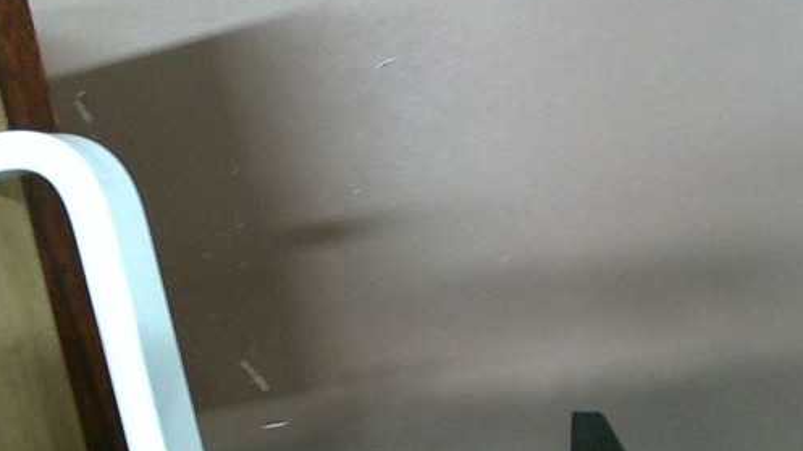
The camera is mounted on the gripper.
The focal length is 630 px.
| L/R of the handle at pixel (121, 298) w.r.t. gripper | Left. |
